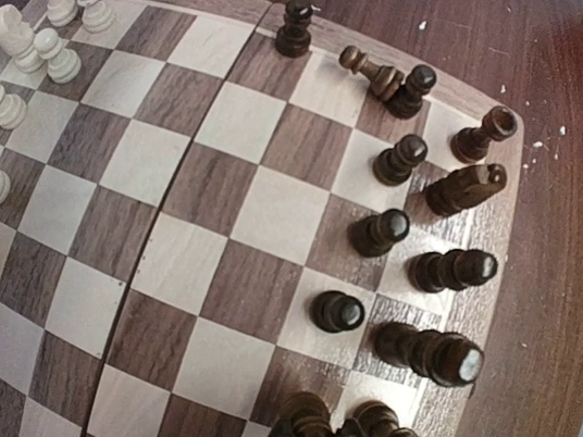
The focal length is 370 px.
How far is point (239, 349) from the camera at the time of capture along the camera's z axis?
0.408 ft

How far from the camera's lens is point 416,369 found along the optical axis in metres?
0.099

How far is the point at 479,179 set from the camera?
0.362ft

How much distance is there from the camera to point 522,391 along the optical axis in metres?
0.153

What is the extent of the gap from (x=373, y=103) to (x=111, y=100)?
0.374 ft

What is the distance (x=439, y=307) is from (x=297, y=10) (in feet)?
0.430

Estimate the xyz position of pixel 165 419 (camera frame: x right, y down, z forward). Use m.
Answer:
(-0.047, 0.072, 0.115)

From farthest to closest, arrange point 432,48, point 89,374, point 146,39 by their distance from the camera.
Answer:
point 432,48
point 146,39
point 89,374

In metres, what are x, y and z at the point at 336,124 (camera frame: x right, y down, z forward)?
(0.018, -0.039, 0.148)

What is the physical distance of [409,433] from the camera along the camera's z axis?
92mm

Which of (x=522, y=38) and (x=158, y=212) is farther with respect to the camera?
(x=522, y=38)

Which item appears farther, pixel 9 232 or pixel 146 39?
pixel 146 39

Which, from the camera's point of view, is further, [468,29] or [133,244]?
[468,29]

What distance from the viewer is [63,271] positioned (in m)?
0.124

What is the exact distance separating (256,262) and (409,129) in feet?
0.284

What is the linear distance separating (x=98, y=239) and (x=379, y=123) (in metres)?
0.123

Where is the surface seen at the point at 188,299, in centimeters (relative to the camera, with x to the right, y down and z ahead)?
(-3.7, 2.9, 12.6)

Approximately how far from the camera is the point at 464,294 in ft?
0.450

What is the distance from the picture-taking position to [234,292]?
0.129m

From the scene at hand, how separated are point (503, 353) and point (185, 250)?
16.0cm

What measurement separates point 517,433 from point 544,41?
27.5cm

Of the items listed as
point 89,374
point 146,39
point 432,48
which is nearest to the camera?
point 89,374

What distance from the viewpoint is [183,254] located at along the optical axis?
0.130 m
